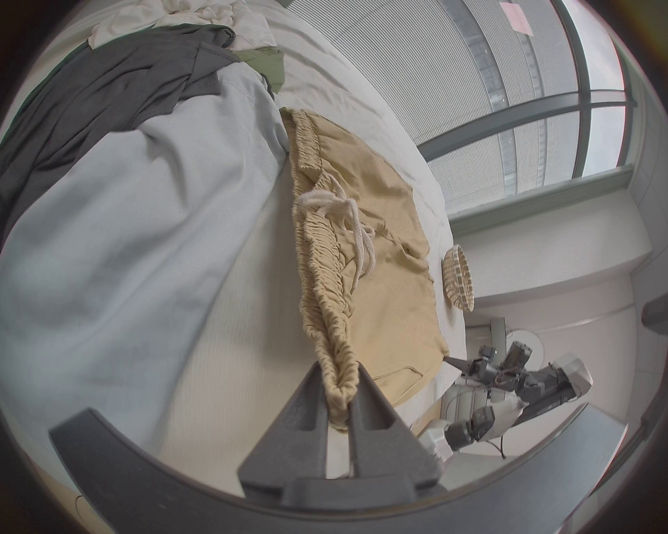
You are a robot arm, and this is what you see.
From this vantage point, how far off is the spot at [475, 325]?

about 1883 mm

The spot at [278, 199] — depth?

about 176 mm

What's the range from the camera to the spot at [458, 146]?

about 995 mm

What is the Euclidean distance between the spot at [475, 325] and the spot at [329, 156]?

about 2645 mm

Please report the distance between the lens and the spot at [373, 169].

about 256 mm

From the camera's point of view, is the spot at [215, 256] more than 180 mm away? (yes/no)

no

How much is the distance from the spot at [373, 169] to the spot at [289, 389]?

about 305 mm

